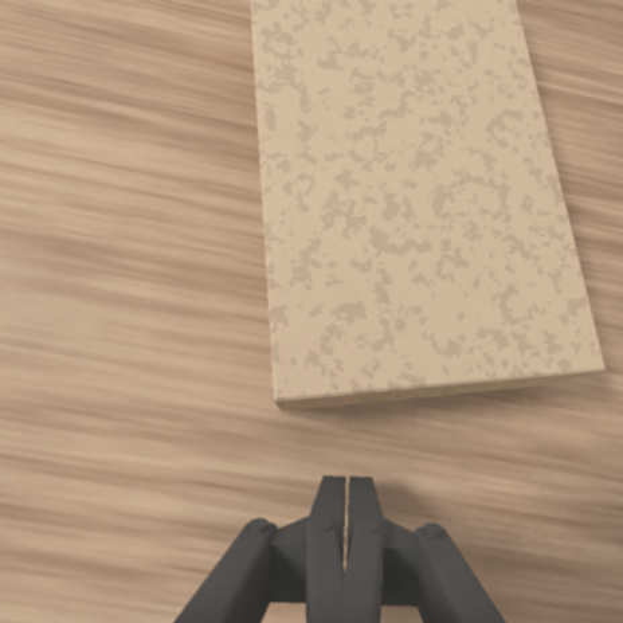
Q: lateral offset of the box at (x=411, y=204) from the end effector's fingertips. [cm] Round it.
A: right 2 cm
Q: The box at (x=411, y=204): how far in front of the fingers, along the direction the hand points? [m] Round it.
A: 0.01 m
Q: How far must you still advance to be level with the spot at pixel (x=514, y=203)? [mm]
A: 15 mm
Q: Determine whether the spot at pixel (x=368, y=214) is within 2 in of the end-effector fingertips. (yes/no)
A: no
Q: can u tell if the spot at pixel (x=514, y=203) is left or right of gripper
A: right
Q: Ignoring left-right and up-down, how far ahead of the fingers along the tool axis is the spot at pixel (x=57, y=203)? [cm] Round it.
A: 4 cm
